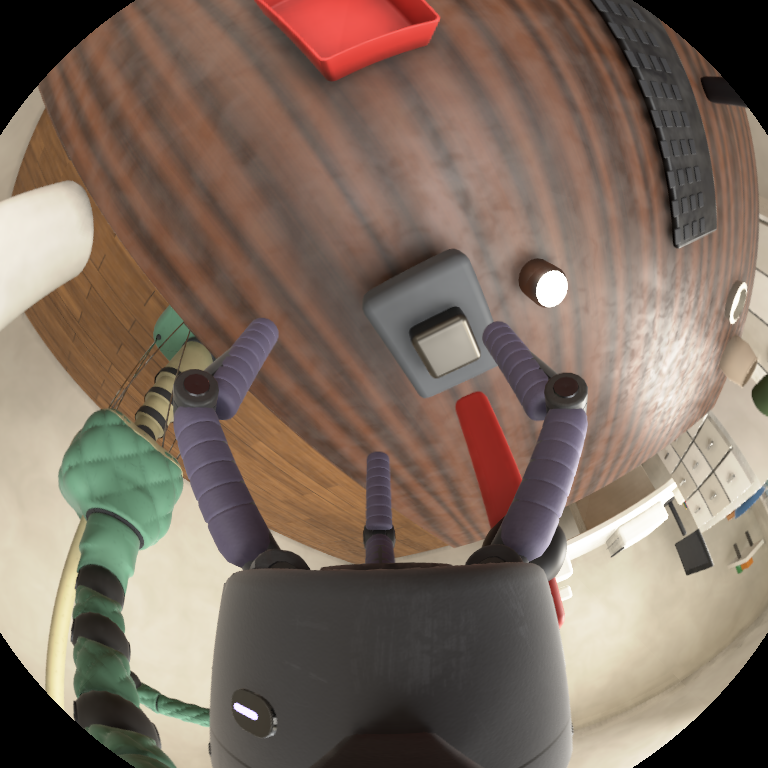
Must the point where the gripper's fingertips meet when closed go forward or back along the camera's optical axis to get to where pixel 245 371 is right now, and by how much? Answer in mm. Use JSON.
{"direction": "back", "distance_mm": 49}

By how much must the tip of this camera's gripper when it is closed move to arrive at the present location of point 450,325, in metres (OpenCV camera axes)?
(0.064, -0.054, 0.118)

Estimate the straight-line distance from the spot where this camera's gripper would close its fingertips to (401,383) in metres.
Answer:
0.278

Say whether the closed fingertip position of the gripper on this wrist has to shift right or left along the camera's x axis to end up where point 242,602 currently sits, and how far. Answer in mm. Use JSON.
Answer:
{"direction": "left", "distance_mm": 22}

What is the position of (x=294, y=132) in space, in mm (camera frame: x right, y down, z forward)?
(-93, -261, 190)

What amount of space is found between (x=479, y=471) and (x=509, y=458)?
0.020 metres

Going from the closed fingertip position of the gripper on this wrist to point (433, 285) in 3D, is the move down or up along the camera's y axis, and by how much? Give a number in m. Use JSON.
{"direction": "up", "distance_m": 0.093}

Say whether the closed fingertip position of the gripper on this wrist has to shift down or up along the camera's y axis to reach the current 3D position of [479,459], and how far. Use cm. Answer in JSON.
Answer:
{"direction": "down", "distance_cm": 4.6}

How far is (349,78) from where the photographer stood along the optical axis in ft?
0.503

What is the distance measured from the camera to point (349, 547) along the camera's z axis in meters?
3.046

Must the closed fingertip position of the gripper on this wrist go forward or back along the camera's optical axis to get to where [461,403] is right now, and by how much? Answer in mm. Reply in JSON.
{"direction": "forward", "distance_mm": 65}

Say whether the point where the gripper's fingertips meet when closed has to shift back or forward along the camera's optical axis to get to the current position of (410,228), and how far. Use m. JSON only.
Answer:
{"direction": "forward", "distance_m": 0.140}

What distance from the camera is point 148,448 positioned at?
0.516 m

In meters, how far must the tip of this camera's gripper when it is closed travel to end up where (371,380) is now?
0.271

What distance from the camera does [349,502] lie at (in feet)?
7.256

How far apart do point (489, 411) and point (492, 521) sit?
0.077 meters

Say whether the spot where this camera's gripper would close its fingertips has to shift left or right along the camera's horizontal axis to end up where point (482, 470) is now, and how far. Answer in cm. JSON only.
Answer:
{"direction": "right", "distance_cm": 6.0}

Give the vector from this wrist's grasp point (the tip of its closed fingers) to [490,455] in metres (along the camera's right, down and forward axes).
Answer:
(0.066, 0.044, 0.024)

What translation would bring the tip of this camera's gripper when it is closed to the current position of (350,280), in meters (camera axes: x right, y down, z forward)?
(-0.037, -0.121, 0.176)

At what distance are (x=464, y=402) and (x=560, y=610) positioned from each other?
14.9cm
